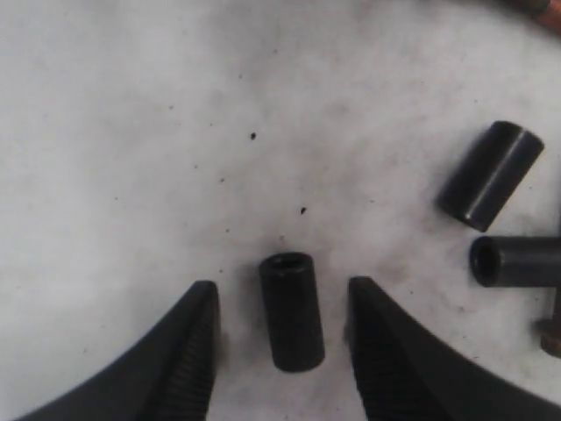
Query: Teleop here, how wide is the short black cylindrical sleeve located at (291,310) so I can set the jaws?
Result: 0.7 inches
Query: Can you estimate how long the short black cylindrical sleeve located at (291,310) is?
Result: 1.5 inches
